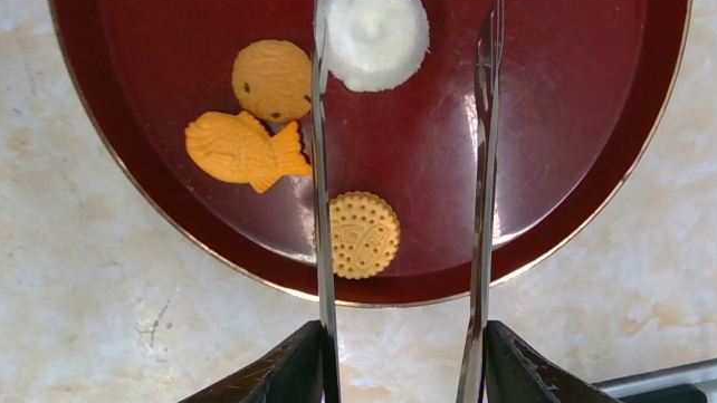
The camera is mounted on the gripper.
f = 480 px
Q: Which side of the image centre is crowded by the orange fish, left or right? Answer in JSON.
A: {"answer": "left"}
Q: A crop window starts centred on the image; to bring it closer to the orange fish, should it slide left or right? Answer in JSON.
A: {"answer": "left"}
